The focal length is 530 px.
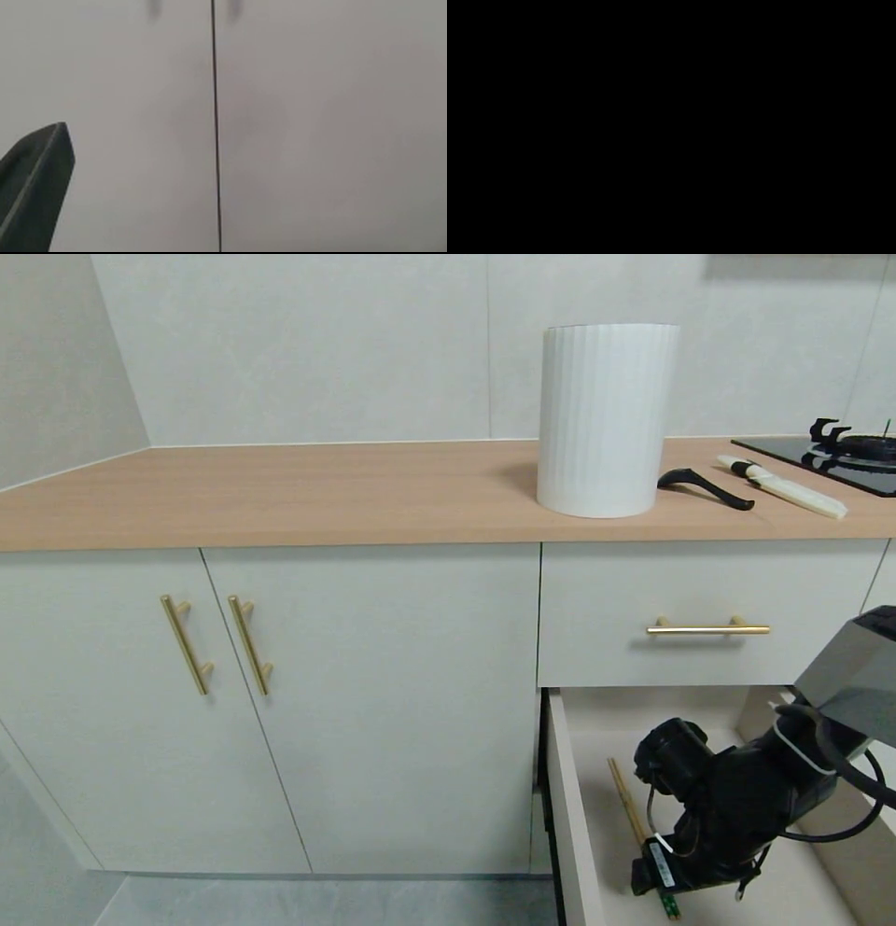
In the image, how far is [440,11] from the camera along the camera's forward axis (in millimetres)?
520

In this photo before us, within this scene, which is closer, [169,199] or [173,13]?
[173,13]

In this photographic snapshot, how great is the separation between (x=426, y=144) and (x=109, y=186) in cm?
39.3

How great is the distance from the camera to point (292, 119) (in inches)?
23.63

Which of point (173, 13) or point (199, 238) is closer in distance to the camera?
point (173, 13)

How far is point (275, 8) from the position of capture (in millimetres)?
526

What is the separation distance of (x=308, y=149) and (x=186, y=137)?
14.5 cm

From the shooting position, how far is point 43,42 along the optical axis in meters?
0.557

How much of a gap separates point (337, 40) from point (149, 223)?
13.74 inches

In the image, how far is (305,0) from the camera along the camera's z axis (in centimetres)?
52.1

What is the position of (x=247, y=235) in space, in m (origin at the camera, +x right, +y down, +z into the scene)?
(0.032, 0.151, 0.711)

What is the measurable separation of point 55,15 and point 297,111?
0.907ft

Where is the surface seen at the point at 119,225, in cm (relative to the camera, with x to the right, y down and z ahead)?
(-14.3, 13.7, 70.9)

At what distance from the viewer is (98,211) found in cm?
69.4

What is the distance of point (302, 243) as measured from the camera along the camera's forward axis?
718 millimetres

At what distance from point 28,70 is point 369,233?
47.5 centimetres

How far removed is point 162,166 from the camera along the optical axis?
64.7cm

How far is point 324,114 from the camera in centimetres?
59.4

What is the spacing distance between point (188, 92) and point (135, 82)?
0.059 meters

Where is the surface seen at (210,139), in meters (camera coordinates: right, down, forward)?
(-0.016, 0.016, 0.620)
